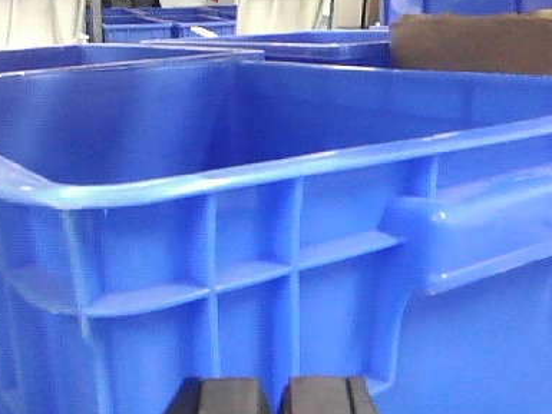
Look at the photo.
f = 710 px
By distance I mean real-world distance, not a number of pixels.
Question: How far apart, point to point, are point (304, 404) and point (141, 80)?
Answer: 0.543m

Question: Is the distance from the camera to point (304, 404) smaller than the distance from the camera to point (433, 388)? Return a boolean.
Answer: True

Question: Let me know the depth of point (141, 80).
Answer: 0.610m

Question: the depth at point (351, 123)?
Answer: 0.537m

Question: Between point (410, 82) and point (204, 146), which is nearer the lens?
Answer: Point (410, 82)

